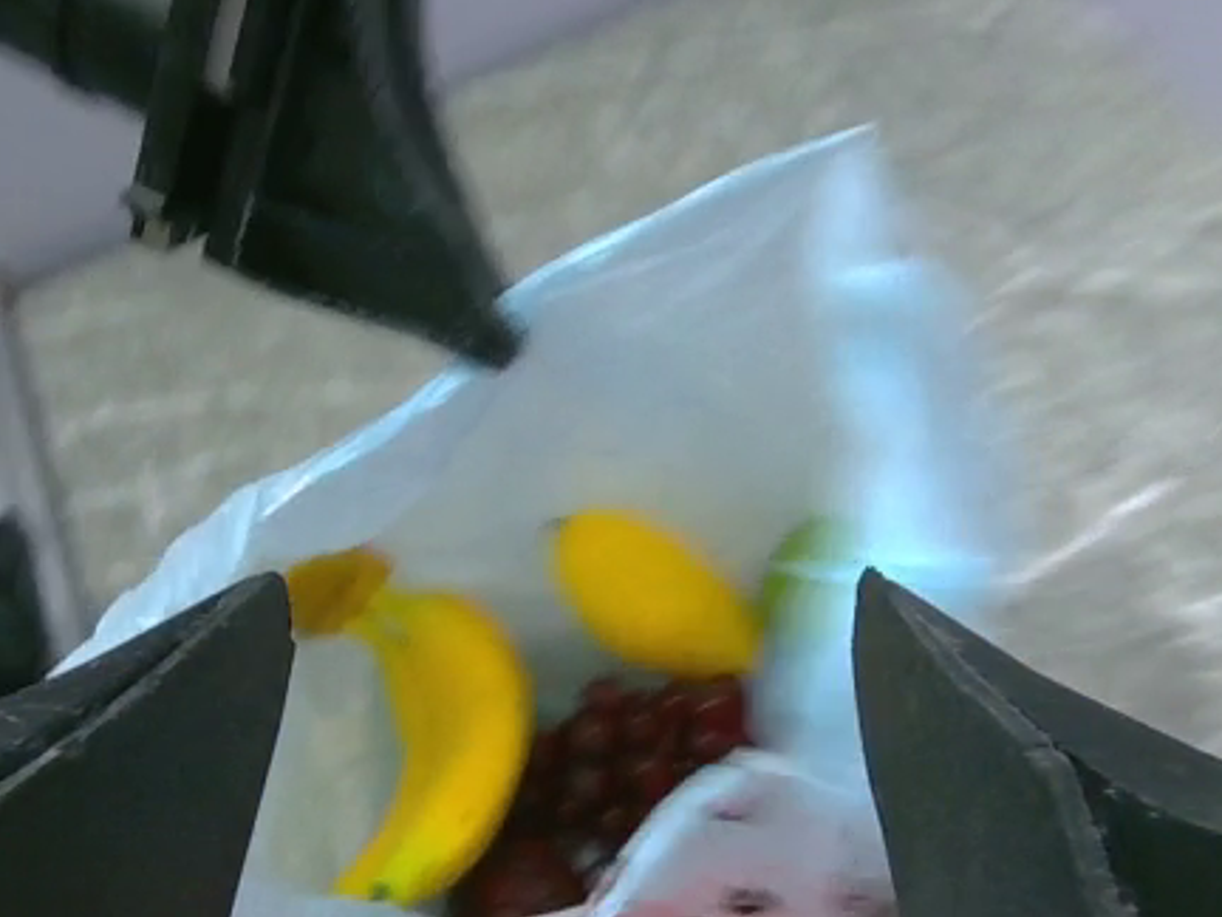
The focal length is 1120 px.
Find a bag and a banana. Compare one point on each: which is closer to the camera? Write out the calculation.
Bag: pixel (742, 369), depth ~ 35.3 cm
Banana: pixel (454, 675), depth ~ 48.8 cm
Comparison: 35.3 < 48.8
Closer to the camera: bag
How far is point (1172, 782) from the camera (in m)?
0.079
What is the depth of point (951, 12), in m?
0.725
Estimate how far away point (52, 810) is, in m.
0.086
